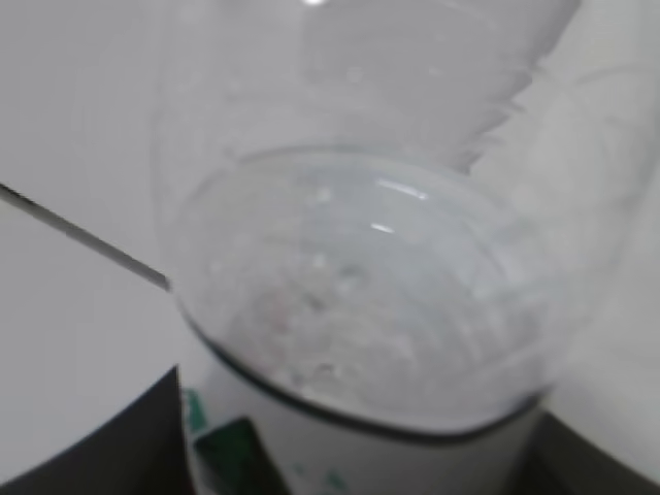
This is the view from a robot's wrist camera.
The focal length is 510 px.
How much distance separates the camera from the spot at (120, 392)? approximately 33.9 centimeters
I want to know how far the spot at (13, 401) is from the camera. approximately 31.8 centimeters
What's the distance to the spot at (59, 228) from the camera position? approximately 30.5 centimeters
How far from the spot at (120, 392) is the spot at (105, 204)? approximately 12.7 centimeters
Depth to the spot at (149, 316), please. approximately 33.3 centimeters
